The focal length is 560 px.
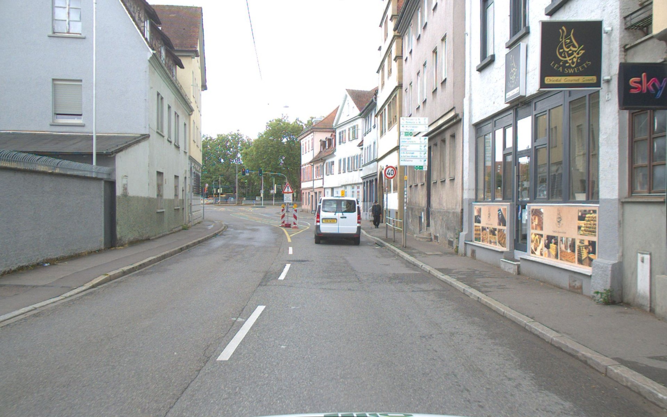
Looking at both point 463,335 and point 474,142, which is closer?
point 463,335

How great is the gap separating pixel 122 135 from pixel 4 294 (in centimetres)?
1294

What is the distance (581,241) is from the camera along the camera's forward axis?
9.74m

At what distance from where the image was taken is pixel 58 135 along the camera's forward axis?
21440 millimetres

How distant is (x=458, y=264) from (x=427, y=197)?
9.55 metres

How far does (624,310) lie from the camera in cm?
779

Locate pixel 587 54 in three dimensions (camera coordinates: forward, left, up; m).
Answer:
(8.07, -3.58, 2.06)

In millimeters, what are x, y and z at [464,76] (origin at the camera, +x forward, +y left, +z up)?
(17628, -3935, 3851)

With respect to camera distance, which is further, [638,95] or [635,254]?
[635,254]

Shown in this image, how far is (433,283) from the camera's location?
38.8 feet

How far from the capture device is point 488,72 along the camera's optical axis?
49.0 ft

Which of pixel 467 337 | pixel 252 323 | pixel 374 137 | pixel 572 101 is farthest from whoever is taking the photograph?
pixel 374 137

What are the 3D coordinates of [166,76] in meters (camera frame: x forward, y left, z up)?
(25.27, 7.75, 5.53)

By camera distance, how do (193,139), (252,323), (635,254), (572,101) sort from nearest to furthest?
(252,323) < (635,254) < (572,101) < (193,139)

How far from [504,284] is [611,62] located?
4247 millimetres

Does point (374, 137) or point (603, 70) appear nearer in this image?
point (603, 70)

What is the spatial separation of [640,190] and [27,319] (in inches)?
356

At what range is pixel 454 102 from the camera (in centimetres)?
1762

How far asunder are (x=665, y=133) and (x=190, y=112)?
103ft

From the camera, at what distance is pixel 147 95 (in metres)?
22.1

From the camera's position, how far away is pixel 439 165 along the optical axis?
840 inches

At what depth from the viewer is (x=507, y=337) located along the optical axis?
6.97 metres

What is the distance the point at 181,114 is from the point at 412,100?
13466 mm
